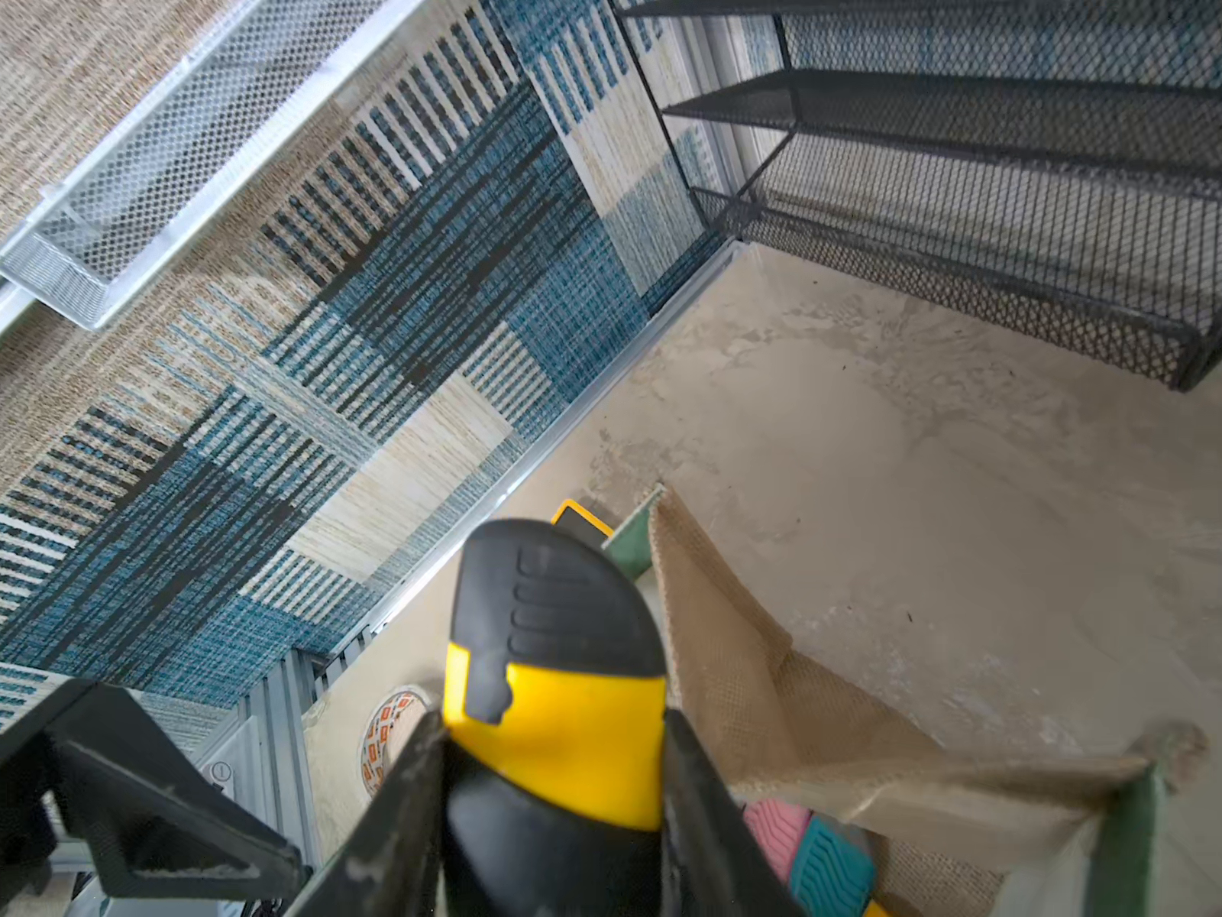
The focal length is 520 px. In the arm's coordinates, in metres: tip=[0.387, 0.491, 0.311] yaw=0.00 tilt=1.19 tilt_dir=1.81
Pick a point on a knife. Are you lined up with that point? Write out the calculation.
Knife: pixel (554, 698)
Going straight down, the gripper lands at: (551, 747)
Offset right in the image ~ 0.013 m
Offset up in the image ~ 0.002 m
Image right, in the arm's axes = (cos(yaw), sin(yaw)) = (cos(0.00), sin(0.00)) = (1.000, 0.000)
Image up, in the arm's axes = (-sin(yaw), cos(yaw)) = (0.000, 1.000)
Move = offset right * image right + offset up * image up = 0.013 * (1.000, 0.000) + 0.002 * (0.000, 1.000) = (0.013, 0.002) m
Goal = tip + move = (0.387, 0.491) + (0.013, 0.002) = (0.400, 0.493) m
Distance to move = sqrt(0.013**2 + 0.002**2) = 0.013 m
Lined up (within 0.02 m)? 0.013 < 0.02, so yes
